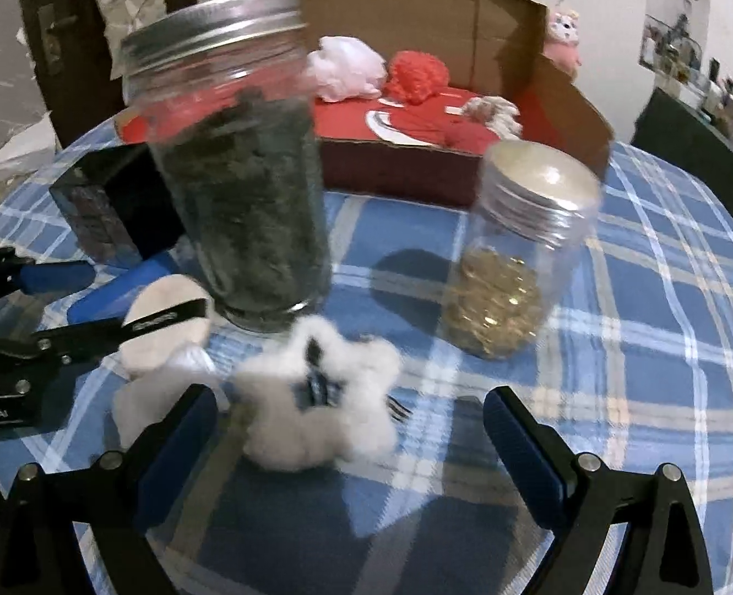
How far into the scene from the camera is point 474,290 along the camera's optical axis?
11.9cm

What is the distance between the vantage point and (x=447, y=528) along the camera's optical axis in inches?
3.64

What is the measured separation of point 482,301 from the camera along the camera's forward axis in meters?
0.119

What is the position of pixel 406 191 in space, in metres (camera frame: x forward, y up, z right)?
(0.194, 0.062, 0.024)

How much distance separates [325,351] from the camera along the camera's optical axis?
12.6 centimetres

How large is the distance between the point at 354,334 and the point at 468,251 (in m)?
0.059

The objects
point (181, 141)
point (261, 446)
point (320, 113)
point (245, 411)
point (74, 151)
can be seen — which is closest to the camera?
point (181, 141)

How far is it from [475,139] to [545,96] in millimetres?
146

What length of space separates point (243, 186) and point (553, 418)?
0.456ft

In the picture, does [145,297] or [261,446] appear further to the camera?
[145,297]

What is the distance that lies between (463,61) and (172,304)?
390 mm

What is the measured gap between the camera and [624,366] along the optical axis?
12.6 centimetres

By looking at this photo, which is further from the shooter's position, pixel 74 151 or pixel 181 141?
pixel 74 151

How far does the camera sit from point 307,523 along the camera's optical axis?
9.4 cm

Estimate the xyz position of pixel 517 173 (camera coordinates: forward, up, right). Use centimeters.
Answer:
(8.5, 3.5, 4.3)

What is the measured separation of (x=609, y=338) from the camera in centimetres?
13.6

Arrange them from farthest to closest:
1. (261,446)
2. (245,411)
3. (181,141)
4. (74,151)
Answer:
(74,151) > (245,411) > (261,446) > (181,141)

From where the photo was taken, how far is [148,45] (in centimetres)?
5.3

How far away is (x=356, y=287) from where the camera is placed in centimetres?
16.0

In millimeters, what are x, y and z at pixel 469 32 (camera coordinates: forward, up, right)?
(287, 299, 122)

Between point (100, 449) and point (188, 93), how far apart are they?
0.468ft

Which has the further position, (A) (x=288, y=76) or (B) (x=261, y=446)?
(B) (x=261, y=446)

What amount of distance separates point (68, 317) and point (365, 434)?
16.3 cm
